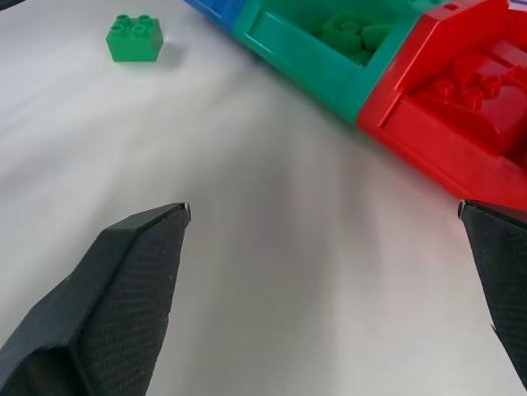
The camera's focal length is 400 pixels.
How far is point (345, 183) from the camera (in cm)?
22.9
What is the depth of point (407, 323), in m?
0.176
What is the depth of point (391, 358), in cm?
16.6
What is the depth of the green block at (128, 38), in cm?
28.1
